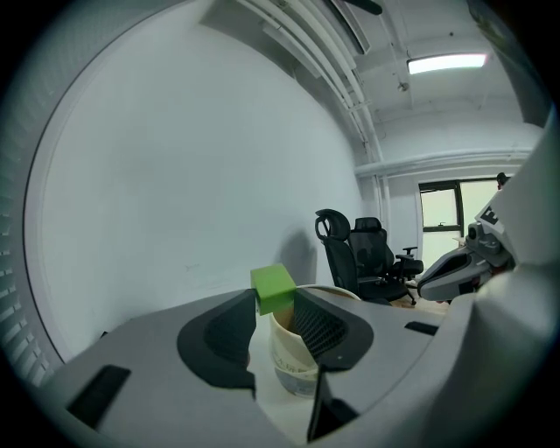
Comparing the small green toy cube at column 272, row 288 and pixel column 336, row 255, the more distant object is pixel column 336, row 255.
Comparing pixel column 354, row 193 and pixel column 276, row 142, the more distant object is pixel column 354, row 193.
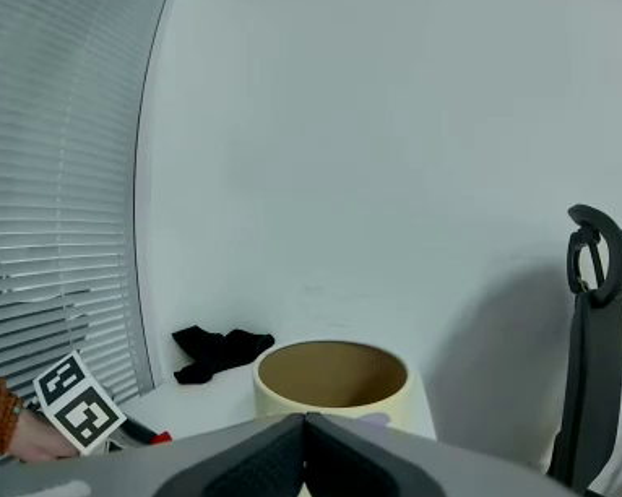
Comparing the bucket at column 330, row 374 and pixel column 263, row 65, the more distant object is pixel column 263, row 65.
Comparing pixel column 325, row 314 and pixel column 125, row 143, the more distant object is pixel column 325, row 314.
